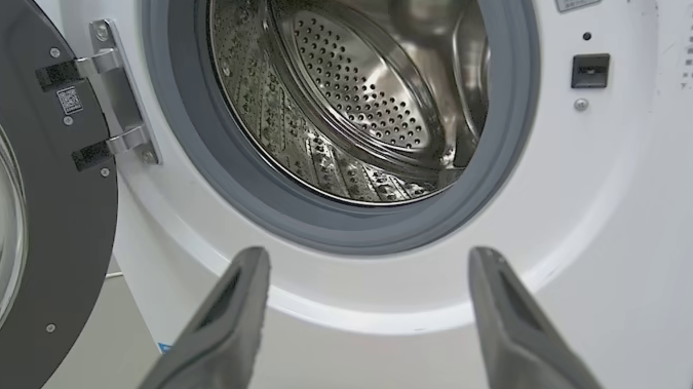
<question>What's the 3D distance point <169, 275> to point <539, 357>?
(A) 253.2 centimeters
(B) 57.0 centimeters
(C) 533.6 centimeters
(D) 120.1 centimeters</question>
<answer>B</answer>
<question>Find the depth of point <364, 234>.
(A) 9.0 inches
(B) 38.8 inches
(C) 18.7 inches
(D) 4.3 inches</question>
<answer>C</answer>
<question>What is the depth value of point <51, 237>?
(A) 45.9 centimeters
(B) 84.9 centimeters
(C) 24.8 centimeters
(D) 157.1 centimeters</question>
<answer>A</answer>
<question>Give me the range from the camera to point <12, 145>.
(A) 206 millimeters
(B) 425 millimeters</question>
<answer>B</answer>
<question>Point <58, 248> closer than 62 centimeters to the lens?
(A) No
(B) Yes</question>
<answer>B</answer>
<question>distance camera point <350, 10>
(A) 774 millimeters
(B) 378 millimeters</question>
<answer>A</answer>
